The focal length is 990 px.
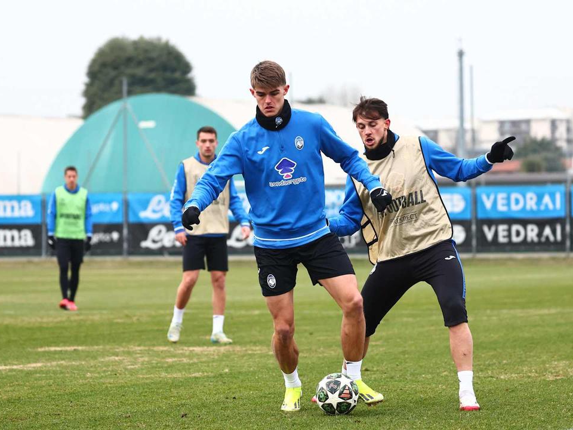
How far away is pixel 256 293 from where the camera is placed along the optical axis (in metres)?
19.5

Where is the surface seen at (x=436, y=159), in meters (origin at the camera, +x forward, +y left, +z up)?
(7.15, -1.08, 0.40)

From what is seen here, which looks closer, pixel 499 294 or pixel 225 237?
pixel 225 237

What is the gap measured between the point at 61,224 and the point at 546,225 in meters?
16.6

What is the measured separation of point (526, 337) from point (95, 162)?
33.9m

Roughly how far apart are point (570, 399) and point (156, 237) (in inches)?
997

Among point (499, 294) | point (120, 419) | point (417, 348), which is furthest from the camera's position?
point (499, 294)

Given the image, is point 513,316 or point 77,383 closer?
point 77,383

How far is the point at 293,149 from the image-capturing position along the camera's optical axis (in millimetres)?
6676

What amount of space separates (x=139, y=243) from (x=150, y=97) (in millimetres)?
15018

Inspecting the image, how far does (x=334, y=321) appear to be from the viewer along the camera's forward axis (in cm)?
1375

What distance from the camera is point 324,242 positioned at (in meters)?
6.80

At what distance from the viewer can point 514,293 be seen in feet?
59.0

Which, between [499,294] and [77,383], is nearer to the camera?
[77,383]

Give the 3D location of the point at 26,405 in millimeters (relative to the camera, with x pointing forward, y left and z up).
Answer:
(7232, 1900, -1394)

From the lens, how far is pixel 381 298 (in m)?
7.19

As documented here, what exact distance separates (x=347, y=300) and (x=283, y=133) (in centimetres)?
121

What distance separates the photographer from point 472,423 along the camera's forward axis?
6.14 m

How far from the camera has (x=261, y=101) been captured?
6.60 metres

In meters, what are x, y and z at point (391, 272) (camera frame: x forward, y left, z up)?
(7.14, -0.76, -0.42)

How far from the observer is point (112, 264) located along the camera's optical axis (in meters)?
31.3

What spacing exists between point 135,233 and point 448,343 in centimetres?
2194

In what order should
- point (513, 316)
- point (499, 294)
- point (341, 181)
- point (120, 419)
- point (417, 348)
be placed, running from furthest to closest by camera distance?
1. point (341, 181)
2. point (499, 294)
3. point (513, 316)
4. point (417, 348)
5. point (120, 419)
